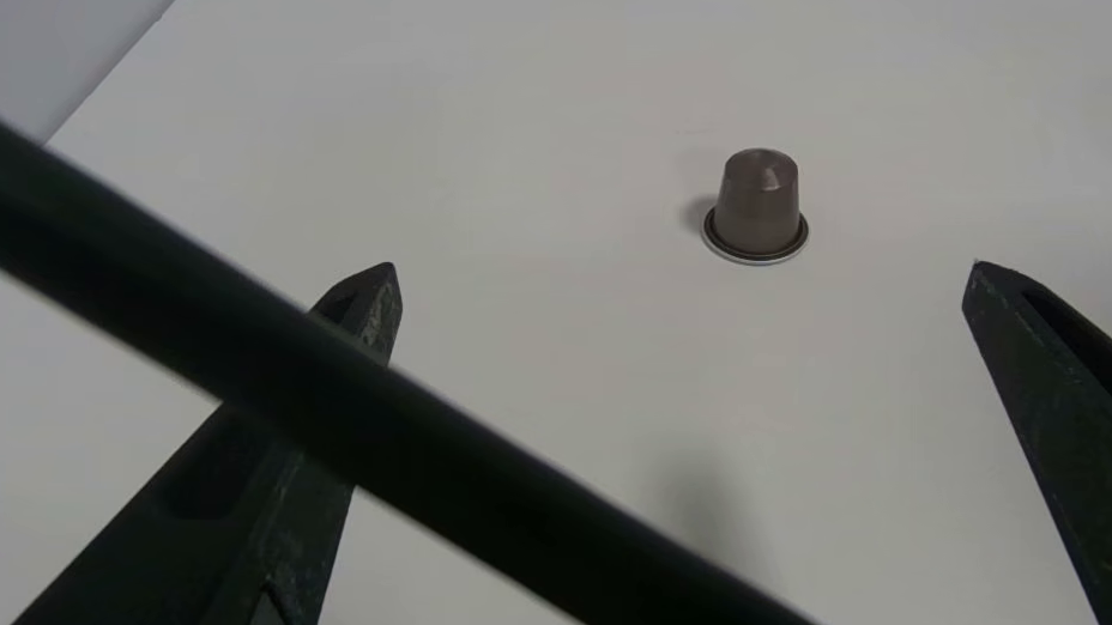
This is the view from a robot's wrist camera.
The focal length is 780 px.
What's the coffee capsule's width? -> About 0.03 meters, judging by the image.
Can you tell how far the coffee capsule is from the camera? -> The coffee capsule sits about 0.29 meters away.
